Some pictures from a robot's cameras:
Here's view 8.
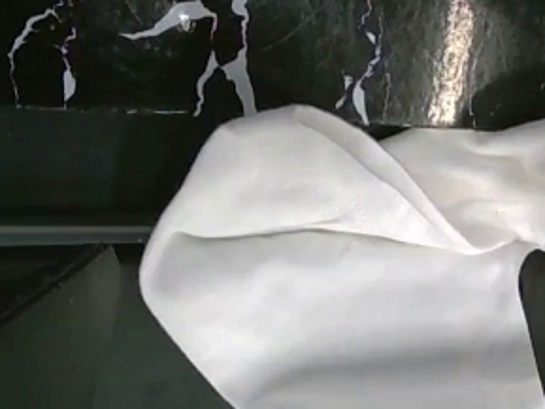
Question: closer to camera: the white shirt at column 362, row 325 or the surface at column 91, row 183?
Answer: surface at column 91, row 183

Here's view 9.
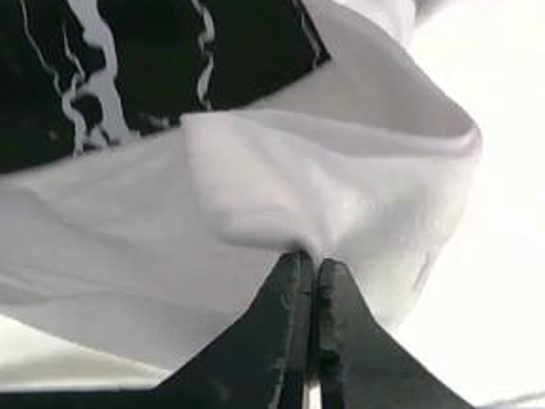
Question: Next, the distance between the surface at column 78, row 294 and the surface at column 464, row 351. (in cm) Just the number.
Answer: 17.1

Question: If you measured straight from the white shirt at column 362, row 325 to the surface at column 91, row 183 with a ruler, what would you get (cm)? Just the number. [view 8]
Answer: 9.6

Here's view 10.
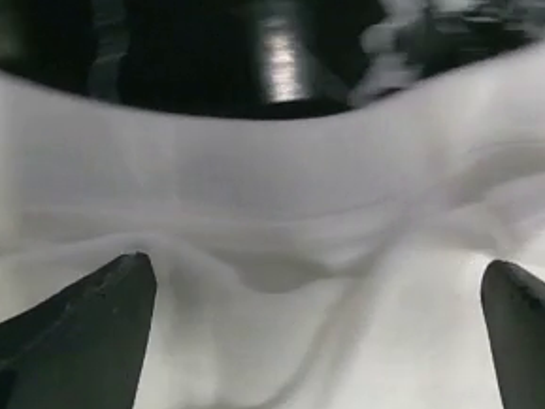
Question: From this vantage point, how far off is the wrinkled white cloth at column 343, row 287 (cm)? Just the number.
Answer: 16.1

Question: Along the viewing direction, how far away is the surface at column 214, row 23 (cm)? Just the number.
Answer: 14.3

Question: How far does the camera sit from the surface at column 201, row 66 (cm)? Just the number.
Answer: 14.6

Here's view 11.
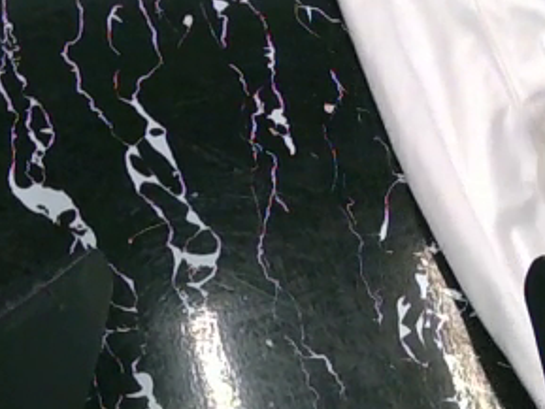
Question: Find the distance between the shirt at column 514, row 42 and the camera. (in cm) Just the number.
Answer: 45.0

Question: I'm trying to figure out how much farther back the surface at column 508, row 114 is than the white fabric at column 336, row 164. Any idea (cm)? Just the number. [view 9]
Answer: 14.7

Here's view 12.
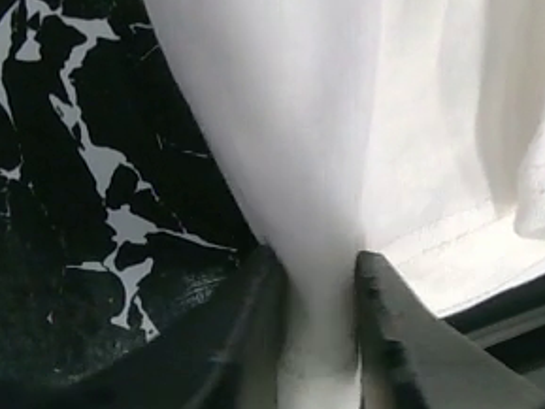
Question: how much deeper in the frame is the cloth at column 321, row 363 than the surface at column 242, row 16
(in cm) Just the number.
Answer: 2.9

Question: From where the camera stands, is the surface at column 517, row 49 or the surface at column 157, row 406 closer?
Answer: surface at column 157, row 406

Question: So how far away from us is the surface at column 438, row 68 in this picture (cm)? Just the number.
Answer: 13.9

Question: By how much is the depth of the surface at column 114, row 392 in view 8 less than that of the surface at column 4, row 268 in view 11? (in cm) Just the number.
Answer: 12.3

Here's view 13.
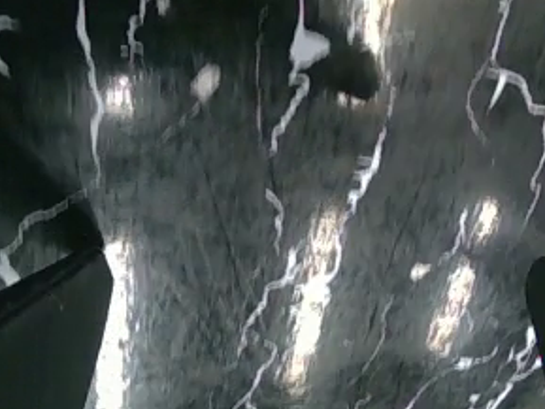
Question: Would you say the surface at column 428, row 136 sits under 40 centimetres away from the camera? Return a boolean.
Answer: True

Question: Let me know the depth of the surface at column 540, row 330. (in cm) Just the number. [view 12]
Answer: 19.4

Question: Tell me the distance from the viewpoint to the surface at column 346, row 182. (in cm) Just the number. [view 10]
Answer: 15.4

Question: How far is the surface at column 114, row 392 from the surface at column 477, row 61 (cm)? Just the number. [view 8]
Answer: 14.7

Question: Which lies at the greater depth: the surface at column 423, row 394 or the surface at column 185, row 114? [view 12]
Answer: surface at column 185, row 114

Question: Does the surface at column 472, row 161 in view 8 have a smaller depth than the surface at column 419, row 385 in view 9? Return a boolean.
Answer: False

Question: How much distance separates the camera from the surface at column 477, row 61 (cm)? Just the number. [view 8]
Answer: 21.5

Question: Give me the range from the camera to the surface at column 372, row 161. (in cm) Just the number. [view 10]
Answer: 15.4

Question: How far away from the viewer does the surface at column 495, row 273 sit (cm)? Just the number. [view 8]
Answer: 24.3

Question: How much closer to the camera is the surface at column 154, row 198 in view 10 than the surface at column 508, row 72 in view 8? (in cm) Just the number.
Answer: 6.8

